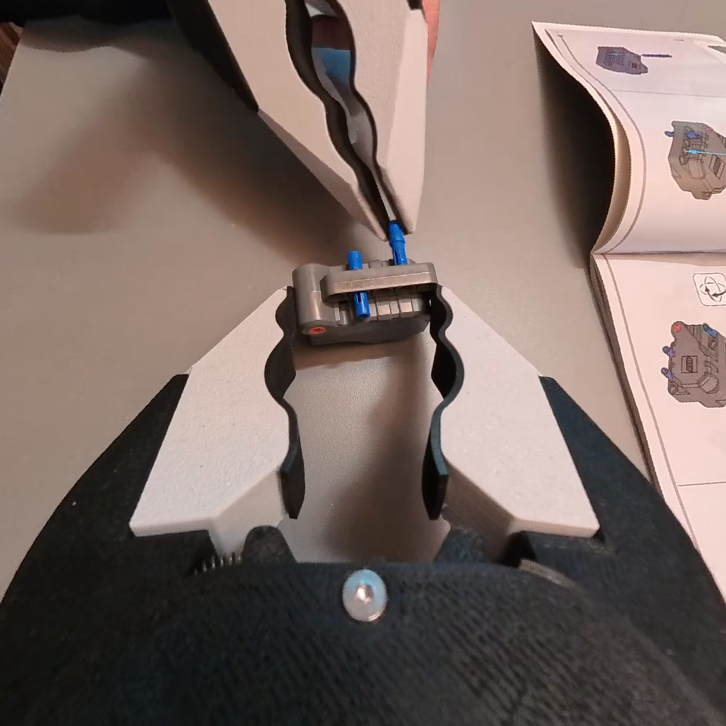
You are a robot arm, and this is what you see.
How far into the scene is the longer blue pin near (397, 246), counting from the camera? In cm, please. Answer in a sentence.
The longer blue pin near (397, 246) has a depth from the camera of 13.5 centimetres.

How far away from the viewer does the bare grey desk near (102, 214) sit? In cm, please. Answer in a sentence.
The bare grey desk near (102, 214) lies at roughly 17.4 centimetres from the camera.

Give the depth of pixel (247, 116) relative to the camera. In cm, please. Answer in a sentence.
Pixel (247, 116) has a depth from the camera of 19.5 centimetres.

